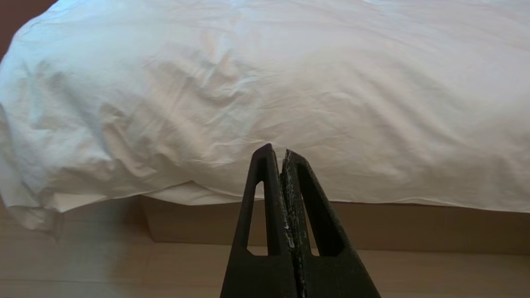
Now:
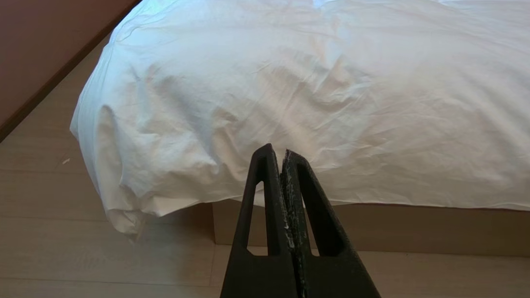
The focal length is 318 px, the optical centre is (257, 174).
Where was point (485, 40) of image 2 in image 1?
[384, 34]
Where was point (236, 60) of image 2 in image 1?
[123, 56]
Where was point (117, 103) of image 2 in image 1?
[8, 99]
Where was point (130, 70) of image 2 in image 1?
[22, 66]
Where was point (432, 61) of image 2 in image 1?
[322, 55]
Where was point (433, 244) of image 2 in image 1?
[371, 240]
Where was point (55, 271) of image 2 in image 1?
out of view
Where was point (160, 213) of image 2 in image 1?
[61, 209]
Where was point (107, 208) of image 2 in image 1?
[8, 205]
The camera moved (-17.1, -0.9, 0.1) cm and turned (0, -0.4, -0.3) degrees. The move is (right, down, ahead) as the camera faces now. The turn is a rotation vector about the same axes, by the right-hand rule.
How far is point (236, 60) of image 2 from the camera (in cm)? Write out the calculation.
Same point in image 1: (123, 56)
Lens distortion: small
Without the rotation = (123, 56) rotated by (0, 0.4, 0.3) degrees = (126, 56)
Parallax in x = 126 - 236 = -110 px
Pixels from centre = 126 - 257 = -131 px
Depth = (focal length × move right - pixels from centre × move ahead) / parallax = (318 × (-17.1) - (-131) × 0.1) / (-110) = (-5437.8 - (-13.1)) / (-110) = -5424.7 / (-110) = 49.3 cm
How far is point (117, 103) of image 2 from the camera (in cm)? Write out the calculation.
Same point in image 1: (8, 99)
Lens distortion: small
Without the rotation = (8, 99) rotated by (0, 0.4, 0.3) degrees = (12, 98)
Parallax in x = 12 - 117 = -105 px
Pixels from centre = 12 - 257 = -245 px
Depth = (focal length × move right - pixels from centre × move ahead) / parallax = (318 × (-17.1) - (-245) × 0.1) / (-105) = (-5437.8 - (-24.5)) / (-105) = -5413.3 / (-105) = 51.6 cm
